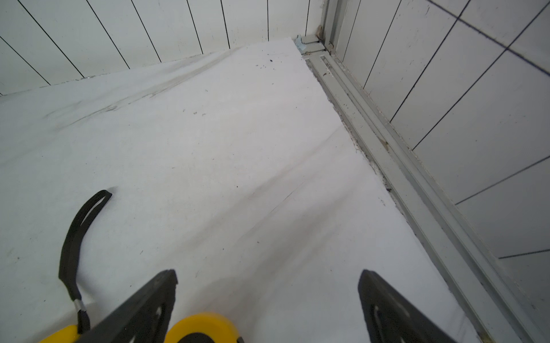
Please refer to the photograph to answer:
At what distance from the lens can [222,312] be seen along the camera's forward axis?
6.02 inches

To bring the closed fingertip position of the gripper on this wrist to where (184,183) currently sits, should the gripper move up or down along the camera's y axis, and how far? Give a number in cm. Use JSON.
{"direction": "up", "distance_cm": 3.8}

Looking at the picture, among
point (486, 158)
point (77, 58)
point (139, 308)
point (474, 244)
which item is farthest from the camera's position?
point (77, 58)

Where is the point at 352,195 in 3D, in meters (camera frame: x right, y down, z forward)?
(0.089, 0.023, 0.202)

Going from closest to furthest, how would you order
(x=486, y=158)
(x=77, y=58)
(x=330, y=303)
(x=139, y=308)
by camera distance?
(x=139, y=308), (x=330, y=303), (x=486, y=158), (x=77, y=58)

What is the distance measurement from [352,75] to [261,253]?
1.003ft

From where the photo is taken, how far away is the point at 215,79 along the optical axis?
31.2cm

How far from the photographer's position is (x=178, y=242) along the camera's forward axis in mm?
182

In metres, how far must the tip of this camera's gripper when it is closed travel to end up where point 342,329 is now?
0.096

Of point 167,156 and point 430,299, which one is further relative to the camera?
point 167,156

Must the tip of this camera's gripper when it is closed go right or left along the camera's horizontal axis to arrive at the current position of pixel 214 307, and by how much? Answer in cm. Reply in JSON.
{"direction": "left", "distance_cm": 4.3}

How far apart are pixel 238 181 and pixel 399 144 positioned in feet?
0.677

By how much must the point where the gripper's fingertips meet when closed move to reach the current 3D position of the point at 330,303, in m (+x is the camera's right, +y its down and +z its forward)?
(0.050, 0.048, 0.059)

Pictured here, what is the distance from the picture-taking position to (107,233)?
188 mm

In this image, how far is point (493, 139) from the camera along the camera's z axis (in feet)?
0.641

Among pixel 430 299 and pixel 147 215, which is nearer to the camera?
pixel 430 299

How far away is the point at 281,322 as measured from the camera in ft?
0.486

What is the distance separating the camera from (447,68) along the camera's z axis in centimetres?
22.1

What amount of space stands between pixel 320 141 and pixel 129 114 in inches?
10.59

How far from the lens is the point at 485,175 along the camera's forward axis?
0.206 metres

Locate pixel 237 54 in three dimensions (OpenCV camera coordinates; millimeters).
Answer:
(-54, -199, 350)

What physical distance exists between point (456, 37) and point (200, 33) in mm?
352

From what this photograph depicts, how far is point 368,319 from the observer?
0.291 ft

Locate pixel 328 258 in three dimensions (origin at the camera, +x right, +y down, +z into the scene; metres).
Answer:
(0.054, 0.072, 0.171)

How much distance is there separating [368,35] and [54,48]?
49.9 centimetres

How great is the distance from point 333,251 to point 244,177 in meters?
0.113

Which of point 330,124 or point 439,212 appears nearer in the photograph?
point 439,212
